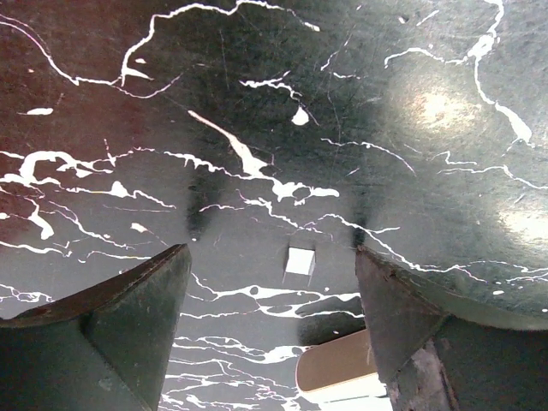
What's farther from the viewpoint: the spot at pixel <98, 293> or the spot at pixel <522, 124>?
1) the spot at pixel <98, 293>
2) the spot at pixel <522, 124>

2)

What's farther from the viewpoint: the spot at pixel <435, 324> or the spot at pixel <178, 275>?
1) the spot at pixel <435, 324>
2) the spot at pixel <178, 275>

2)

What's farther from the viewpoint: the spot at pixel <321, 303> or the spot at pixel <248, 59>?
1) the spot at pixel <321, 303>
2) the spot at pixel <248, 59>

1)

Distance of the spot at pixel <145, 120> from the lens?
1) 83mm
2) 176mm
3) 121mm
4) 257mm

3)

In the actual world, the spot at pixel <145, 120> is how far from the spot at pixel <522, 124>?
1) 131mm
2) 55mm
3) 35mm
4) 85mm

1)

